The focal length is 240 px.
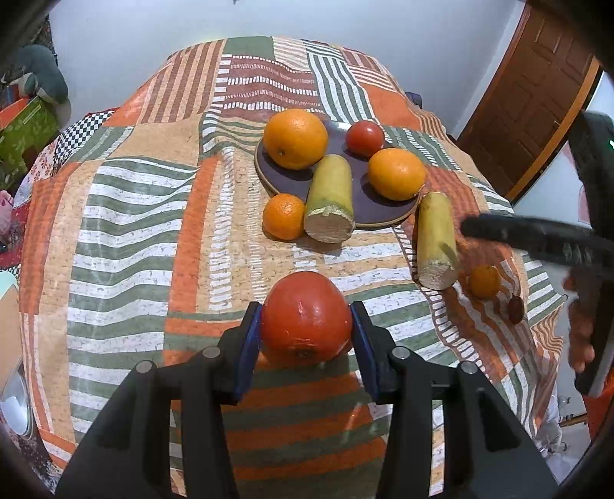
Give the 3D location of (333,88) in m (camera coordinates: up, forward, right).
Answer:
(0.316, 0.391, 0.050)

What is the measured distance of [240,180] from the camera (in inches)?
8.79

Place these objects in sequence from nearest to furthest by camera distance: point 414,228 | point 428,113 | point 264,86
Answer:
point 414,228
point 264,86
point 428,113

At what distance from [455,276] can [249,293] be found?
164mm

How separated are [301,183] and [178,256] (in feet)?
0.449

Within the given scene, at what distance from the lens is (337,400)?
0.119 metres

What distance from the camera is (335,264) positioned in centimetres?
18.3

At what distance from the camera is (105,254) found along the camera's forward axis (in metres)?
0.154

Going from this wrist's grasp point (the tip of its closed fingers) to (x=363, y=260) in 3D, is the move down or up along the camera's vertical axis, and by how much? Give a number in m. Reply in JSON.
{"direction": "up", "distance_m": 0.025}

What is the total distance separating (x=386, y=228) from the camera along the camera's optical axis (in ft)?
0.701

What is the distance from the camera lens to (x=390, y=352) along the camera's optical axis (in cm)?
7.3

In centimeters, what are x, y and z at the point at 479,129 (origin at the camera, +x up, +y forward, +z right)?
(104.3, 147.3, 151.1)

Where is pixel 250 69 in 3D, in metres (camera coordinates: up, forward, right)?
(0.324, 0.330, -0.105)

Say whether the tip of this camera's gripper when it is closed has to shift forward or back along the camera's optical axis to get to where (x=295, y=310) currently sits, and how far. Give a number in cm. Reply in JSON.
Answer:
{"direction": "back", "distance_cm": 3.7}

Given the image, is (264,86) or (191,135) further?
(264,86)

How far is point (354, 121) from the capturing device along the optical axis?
0.370 meters

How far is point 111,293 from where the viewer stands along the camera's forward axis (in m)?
0.142

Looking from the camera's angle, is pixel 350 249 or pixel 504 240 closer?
pixel 504 240

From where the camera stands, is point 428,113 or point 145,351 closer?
point 145,351

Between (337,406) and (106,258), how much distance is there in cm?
21.8

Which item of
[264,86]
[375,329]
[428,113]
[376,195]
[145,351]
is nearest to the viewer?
[375,329]

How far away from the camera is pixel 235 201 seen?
0.214m

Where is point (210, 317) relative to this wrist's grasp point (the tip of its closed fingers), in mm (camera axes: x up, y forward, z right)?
(-11, 11, -64)

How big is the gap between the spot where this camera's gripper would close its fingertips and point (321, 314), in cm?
3.8

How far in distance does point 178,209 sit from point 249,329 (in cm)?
14.9

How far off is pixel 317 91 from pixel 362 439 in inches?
19.61

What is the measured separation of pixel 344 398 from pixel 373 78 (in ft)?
2.063
